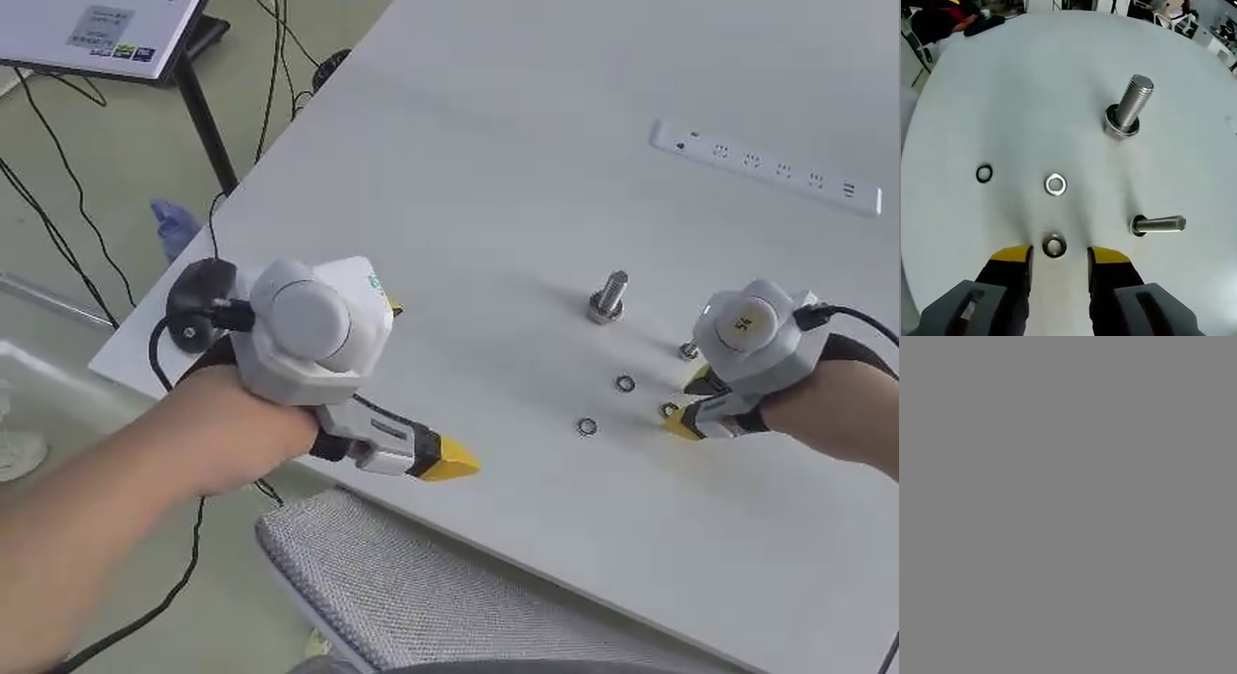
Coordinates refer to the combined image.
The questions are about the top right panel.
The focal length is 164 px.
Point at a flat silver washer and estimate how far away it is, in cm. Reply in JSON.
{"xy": [1048, 189], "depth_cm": 13.9}
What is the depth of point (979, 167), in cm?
14.6
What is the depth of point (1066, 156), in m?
0.15
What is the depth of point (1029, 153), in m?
0.15
